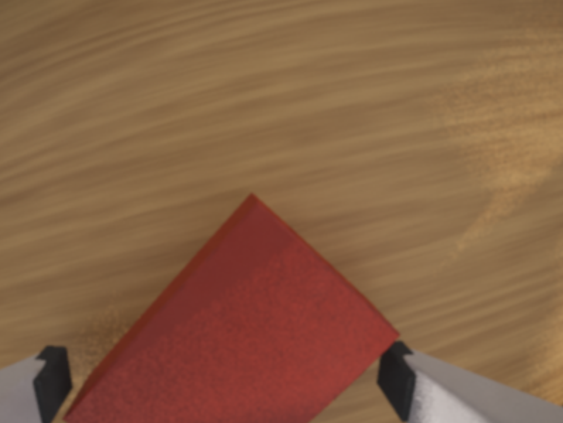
Give me the depth of the block located at (229, 360). Give it in inches. Tell me briefly.

Roughly 3.2 inches.

Please tell me the depth of the point at (3, 328) as seen from the camera. Give it in inches. Tell me briefly.

Approximately 3.9 inches.

Say the depth of the point at (388, 55). Give it in inches. Tell me briefly.

Somewhere near 4.0 inches.

Given the point at (378, 348) and the point at (467, 287), return the one farther from the camera. Answer in a sentence.

The point at (467, 287) is deeper.

What's the camera's distance to the point at (474, 53), in inches? Tell me briefly.

Around 4.1 inches.

depth of the point at (508, 23)
Give it in inches. Tell me briefly.

4.1 inches, roughly.

So how far away from us is the point at (174, 154) in this picture, in inches? Answer in a sentence.

It's roughly 3.9 inches from the lens.

